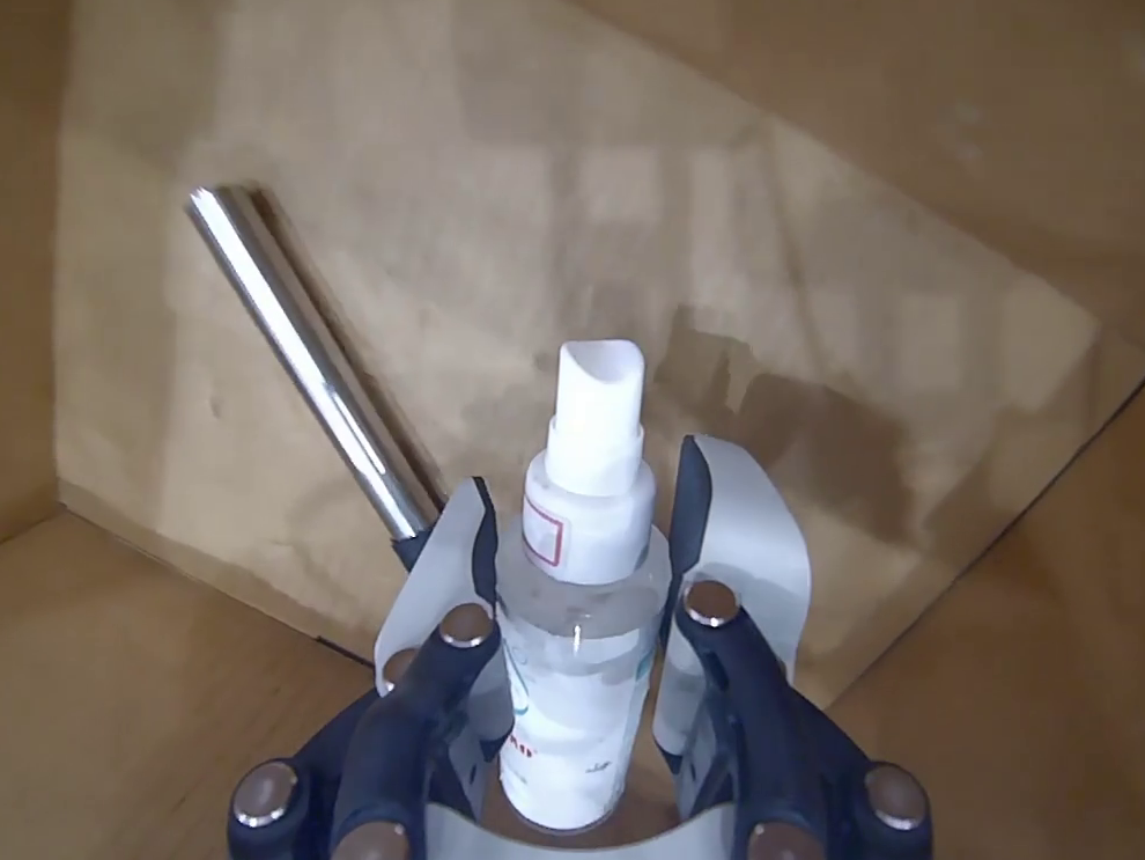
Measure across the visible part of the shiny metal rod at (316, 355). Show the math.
Real size ≈ 1.5 cm
Opposite edges: (289, 373), (337, 343)
Size in the image = √((337 - 289)² + (373 - 343)²) = 57 px
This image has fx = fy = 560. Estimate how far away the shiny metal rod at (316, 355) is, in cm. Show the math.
Distance from the camera = focal length × real size / size in the image = 560 × 1.5 / 57 = 14.7 cm
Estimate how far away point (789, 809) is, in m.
0.06
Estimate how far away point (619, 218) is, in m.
0.14
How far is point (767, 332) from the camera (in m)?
0.14
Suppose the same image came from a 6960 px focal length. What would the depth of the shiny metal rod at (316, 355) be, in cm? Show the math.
Distance from the camera = focal length × real size / size in the image = 6960 × 1.5 / 57 = 183.2 cm
